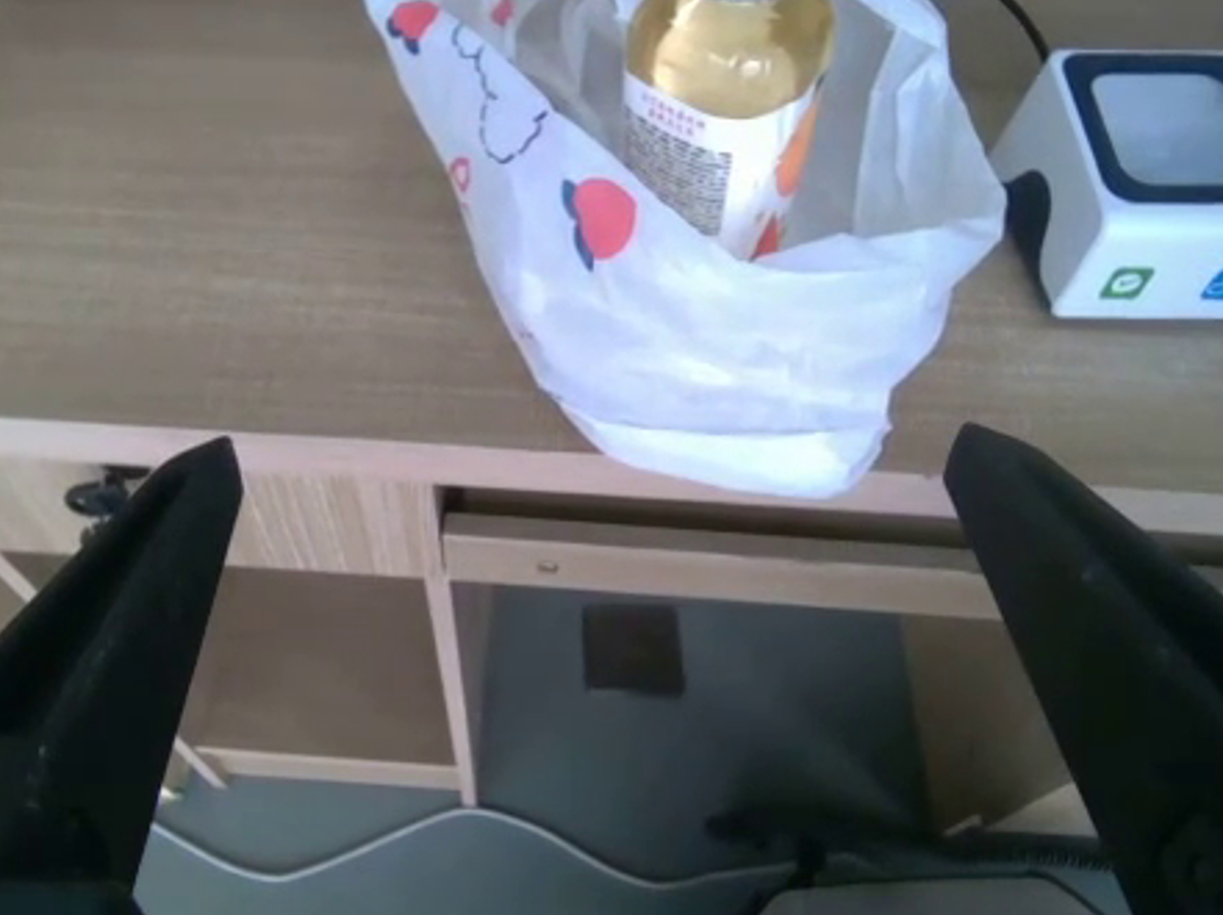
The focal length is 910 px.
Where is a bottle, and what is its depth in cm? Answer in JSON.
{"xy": [730, 42], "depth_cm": 27.8}
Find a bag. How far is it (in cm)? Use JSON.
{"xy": [716, 361], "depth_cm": 30.4}
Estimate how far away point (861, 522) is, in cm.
46.8
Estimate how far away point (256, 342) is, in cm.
39.7
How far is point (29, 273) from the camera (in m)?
0.419
